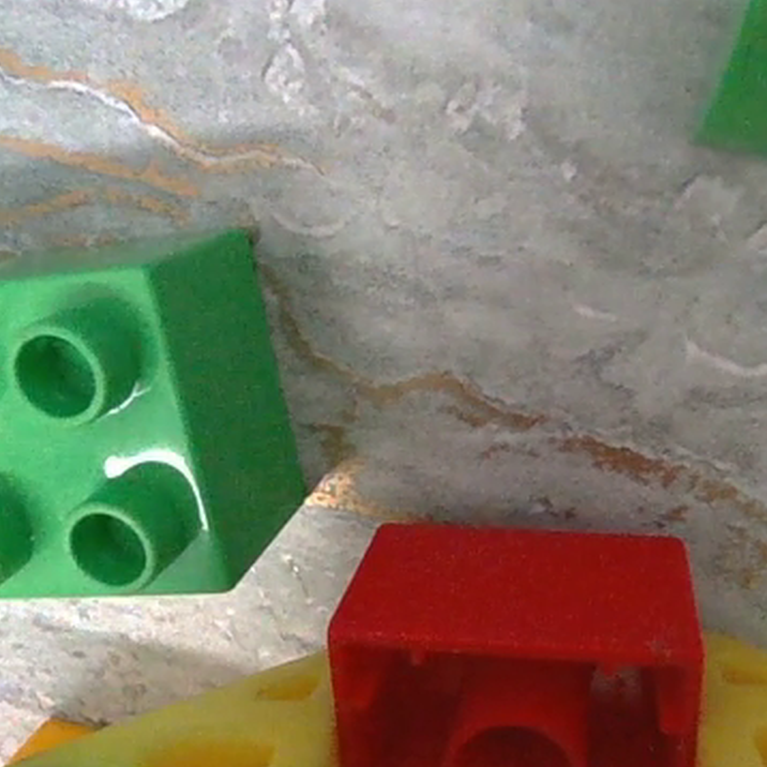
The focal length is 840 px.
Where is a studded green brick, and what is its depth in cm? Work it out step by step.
Pixel: (31, 420)
Endpoints: (16, 279), (69, 596)
Span in the image = √((69 − 16)² + (596 − 279)²) = 321 px
Real span ≈ 3.0 cm
Depth = focal length × real span / span in the image = 840 × 3.0 / 321 = 7.9 cm
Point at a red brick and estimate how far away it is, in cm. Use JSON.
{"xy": [513, 710], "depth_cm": 7.1}
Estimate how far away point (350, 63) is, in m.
0.080
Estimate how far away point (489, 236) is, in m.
0.083
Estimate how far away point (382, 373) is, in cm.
8.9
